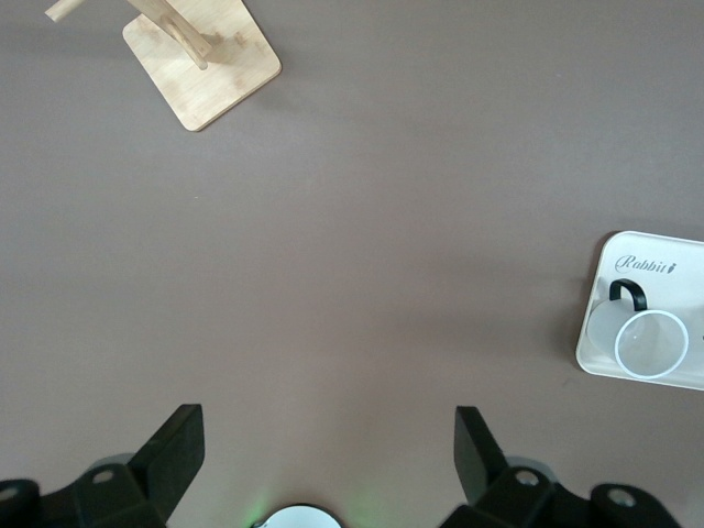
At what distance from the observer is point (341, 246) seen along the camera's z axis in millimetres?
629

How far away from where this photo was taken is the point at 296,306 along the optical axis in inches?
25.46

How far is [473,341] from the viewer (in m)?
0.652

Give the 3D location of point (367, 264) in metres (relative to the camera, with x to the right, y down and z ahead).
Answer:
(0.018, -0.006, 0.633)

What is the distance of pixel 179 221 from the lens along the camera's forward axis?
62.7 cm

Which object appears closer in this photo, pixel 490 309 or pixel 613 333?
pixel 613 333

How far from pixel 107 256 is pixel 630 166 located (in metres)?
0.777

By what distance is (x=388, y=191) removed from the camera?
61.4 centimetres

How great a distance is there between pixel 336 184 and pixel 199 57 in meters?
0.239

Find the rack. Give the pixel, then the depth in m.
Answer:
(204, 66), 0.443 m

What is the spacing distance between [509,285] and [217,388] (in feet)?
1.576

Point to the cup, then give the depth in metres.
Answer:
(650, 342), 0.600 metres

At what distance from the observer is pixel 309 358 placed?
2.169 ft

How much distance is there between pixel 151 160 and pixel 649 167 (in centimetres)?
71.3

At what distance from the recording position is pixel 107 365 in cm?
66.9

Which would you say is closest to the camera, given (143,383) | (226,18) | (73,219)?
(226,18)

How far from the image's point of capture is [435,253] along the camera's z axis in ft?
2.062

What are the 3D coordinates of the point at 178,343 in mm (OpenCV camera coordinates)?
(-275, 117, 660)

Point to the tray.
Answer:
(594, 355)

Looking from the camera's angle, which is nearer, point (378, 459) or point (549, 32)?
point (549, 32)
